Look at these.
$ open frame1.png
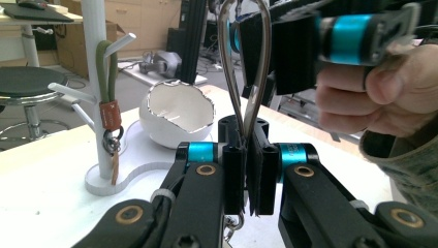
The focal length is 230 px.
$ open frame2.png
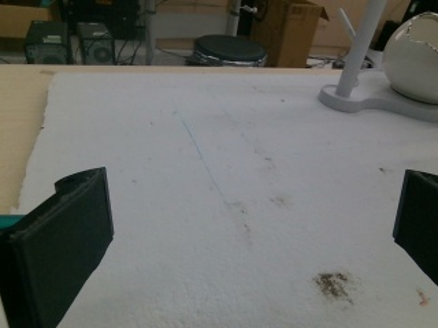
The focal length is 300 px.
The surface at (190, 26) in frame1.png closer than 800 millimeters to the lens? no
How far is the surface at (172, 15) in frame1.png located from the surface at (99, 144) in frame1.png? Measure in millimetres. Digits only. 3450
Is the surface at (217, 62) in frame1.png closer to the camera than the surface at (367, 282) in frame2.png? no
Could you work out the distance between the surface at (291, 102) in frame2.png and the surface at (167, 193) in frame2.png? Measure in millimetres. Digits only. 237
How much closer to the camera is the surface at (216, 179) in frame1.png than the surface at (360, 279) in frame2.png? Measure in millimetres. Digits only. 118
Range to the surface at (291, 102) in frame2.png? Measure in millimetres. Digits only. 390
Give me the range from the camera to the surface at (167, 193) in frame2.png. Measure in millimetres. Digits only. 224
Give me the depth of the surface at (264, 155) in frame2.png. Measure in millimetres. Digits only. 282
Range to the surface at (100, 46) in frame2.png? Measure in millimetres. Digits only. 1503
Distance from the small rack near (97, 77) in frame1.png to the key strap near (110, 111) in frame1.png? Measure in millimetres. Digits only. 38
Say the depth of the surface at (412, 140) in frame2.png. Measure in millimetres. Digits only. 350
